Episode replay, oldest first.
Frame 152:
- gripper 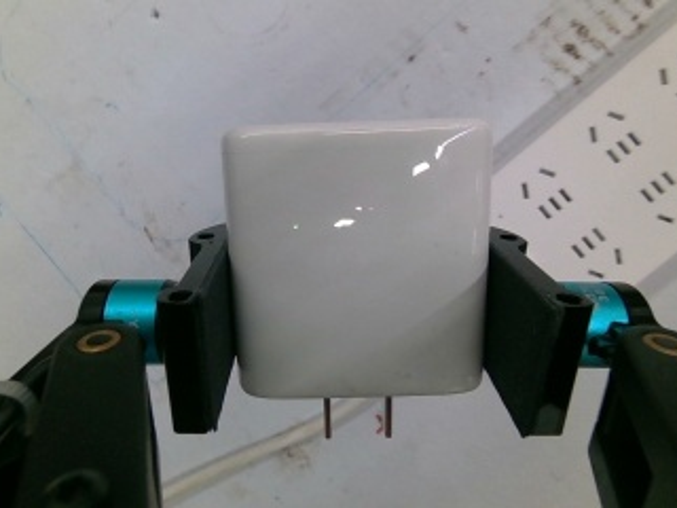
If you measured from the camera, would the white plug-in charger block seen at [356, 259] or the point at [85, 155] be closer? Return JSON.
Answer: {"value": "white plug-in charger block seen at [356, 259]"}
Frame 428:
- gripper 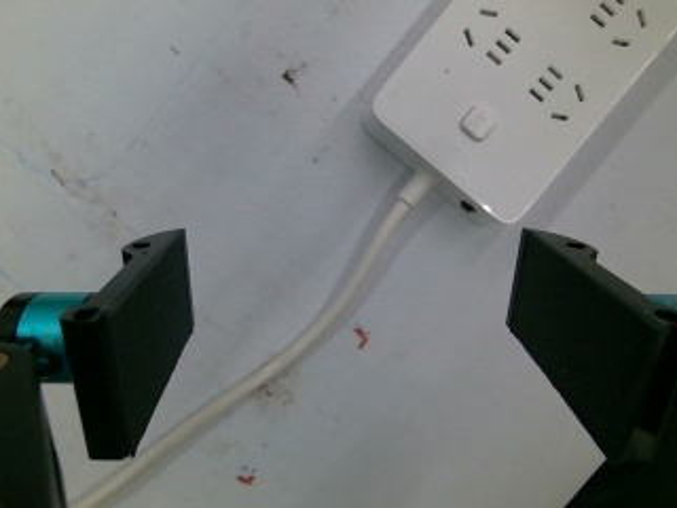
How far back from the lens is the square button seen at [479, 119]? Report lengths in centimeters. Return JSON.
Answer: {"value_cm": 20.6}
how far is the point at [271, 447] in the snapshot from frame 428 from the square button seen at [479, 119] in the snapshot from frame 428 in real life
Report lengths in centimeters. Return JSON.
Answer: {"value_cm": 19.0}
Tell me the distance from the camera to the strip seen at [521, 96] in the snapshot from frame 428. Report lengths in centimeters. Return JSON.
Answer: {"value_cm": 20.9}
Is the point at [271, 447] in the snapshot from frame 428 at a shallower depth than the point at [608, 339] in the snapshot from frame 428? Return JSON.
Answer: {"value": false}
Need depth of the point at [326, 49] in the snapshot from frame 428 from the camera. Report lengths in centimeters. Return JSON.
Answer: {"value_cm": 23.1}
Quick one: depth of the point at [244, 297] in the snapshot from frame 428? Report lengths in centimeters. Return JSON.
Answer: {"value_cm": 23.2}
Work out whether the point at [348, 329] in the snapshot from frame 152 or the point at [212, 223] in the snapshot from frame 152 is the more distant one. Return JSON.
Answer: {"value": "point at [212, 223] in the snapshot from frame 152"}
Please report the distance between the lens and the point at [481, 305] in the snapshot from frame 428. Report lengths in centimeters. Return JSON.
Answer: {"value_cm": 24.4}
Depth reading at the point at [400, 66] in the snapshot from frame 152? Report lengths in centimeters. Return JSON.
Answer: {"value_cm": 26.7}
